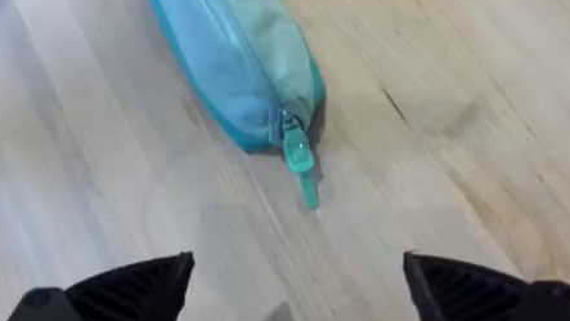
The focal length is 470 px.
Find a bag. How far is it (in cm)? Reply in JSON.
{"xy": [233, 34], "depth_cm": 29.3}
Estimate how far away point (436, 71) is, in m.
0.341
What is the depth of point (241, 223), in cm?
34.6
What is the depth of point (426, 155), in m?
0.328
